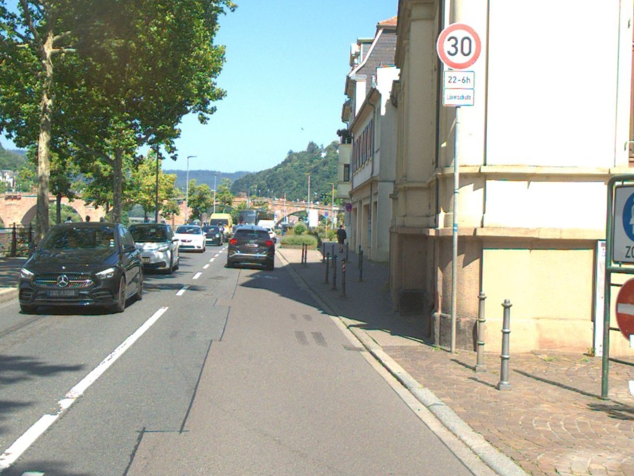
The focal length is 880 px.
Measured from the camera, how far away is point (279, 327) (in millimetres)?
14460

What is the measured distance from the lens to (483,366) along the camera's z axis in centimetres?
1052

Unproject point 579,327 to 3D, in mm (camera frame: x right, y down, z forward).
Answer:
(3454, 1121, 11808)

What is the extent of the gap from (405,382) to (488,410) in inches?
67.2

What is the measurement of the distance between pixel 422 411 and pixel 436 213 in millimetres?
7235

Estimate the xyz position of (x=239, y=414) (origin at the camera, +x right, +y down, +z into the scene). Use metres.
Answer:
(-0.66, 1.43, 7.46)

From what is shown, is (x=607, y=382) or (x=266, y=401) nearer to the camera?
(x=266, y=401)

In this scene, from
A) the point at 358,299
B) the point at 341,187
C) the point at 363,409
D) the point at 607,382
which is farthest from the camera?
the point at 341,187

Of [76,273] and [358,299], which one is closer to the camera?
[76,273]

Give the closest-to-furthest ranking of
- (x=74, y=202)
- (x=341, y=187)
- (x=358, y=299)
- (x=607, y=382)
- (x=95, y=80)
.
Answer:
(x=607, y=382) < (x=358, y=299) < (x=95, y=80) < (x=74, y=202) < (x=341, y=187)

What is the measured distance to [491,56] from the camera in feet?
38.9

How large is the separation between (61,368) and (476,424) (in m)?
4.56

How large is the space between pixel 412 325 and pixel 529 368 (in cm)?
401

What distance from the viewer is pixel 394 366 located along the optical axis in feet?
34.3

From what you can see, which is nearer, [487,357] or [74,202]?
[487,357]

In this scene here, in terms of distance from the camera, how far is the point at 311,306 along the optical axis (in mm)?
18371

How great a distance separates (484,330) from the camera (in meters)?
10.5

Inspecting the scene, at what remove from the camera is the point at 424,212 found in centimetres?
1654

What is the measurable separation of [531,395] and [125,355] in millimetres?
4649

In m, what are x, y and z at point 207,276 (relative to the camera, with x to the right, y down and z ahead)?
(-3.38, 1.13, 26.84)

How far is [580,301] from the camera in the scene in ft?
38.9

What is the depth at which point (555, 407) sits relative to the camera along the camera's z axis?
8.33 metres

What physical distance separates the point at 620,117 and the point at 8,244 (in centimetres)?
2743
